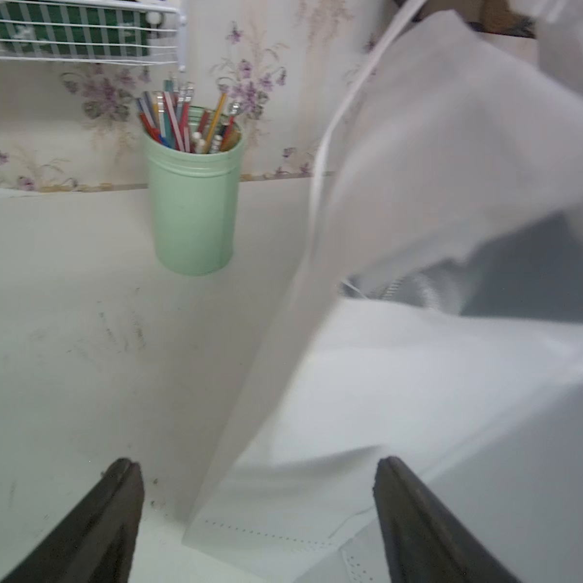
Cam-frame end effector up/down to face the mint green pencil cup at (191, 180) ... up
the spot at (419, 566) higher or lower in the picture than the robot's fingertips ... lower
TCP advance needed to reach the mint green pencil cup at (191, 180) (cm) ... 26.7
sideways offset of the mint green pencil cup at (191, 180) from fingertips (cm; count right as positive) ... -6.8
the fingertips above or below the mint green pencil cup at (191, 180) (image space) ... below
